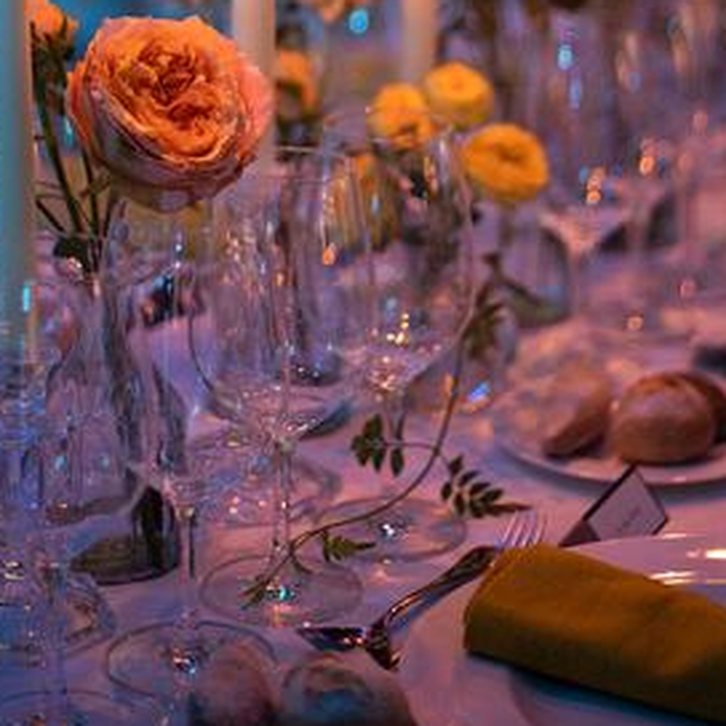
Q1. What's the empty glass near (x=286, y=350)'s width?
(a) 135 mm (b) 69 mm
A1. b

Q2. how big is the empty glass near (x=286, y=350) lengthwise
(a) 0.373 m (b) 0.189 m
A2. b

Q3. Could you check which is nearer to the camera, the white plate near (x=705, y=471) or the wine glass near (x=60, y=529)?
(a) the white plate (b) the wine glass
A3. b

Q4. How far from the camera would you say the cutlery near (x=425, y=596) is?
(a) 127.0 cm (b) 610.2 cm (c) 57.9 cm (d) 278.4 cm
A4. a

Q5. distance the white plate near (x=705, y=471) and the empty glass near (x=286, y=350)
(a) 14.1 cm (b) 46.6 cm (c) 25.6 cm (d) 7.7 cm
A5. c

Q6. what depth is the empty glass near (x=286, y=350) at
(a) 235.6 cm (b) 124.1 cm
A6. b

